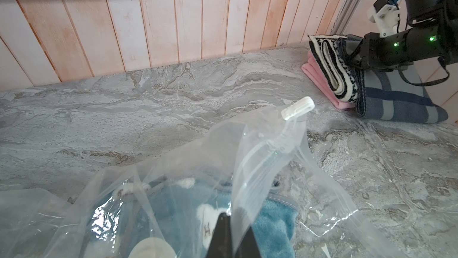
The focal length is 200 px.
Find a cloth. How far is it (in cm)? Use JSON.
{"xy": [324, 46], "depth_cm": 50.8}
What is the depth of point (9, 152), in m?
0.322
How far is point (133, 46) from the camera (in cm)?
48.0
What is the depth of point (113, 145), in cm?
35.3
